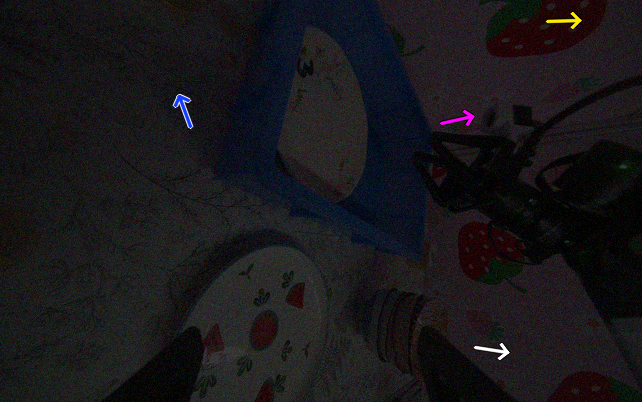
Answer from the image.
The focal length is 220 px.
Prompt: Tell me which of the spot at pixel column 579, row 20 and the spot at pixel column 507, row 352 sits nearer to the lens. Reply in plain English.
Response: That would be the spot at pixel column 579, row 20.

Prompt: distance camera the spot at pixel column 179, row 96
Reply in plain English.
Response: It's 197 millimeters away.

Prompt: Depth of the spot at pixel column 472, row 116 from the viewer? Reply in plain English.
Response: Approximately 686 millimeters.

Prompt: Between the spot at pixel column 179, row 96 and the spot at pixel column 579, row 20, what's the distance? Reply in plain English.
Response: Close to 691 millimeters.

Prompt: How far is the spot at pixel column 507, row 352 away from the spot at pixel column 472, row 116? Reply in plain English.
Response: ~642 millimeters

